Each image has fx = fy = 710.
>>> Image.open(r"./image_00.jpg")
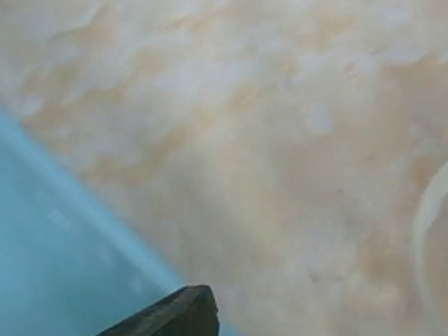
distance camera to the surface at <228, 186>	31 cm
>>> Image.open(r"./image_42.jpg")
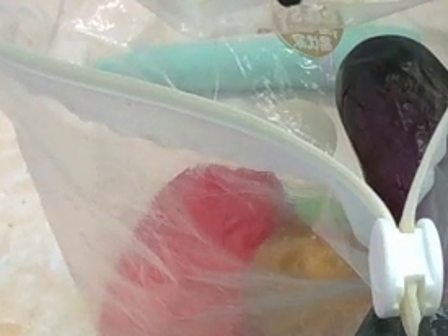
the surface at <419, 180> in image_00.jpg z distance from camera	32 cm
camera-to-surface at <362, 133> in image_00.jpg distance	33 cm
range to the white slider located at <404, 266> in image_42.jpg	11 cm
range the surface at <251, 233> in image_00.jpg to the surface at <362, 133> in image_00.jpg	7 cm
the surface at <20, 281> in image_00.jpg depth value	29 cm
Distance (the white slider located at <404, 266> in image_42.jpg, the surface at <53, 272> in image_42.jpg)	35 cm
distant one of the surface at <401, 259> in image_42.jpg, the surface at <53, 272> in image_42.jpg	the surface at <53, 272> in image_42.jpg
